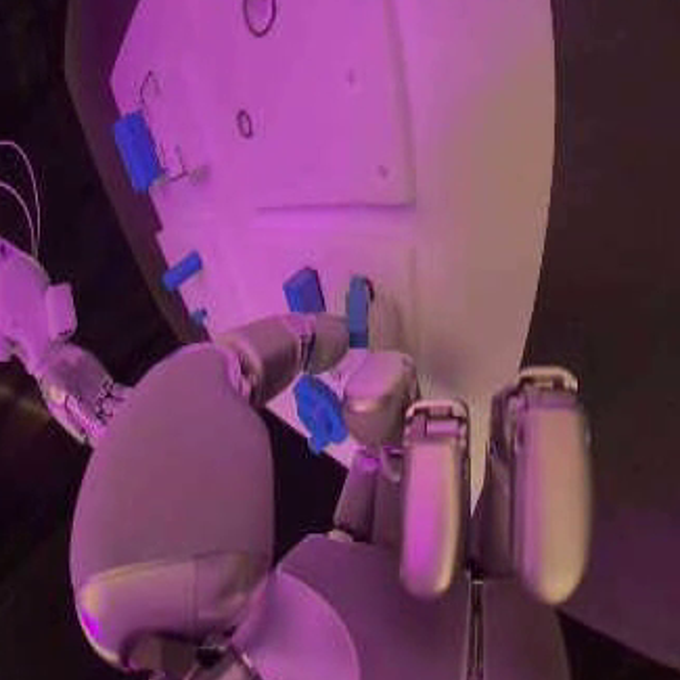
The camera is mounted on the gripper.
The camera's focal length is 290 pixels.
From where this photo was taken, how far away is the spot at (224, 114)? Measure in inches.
about 5.4 inches
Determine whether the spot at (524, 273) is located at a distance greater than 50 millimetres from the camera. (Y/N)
Y
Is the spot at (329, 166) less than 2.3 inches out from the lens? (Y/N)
N
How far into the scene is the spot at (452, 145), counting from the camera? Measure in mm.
about 86 millimetres
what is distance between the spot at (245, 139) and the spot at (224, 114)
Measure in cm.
about 2.2 centimetres
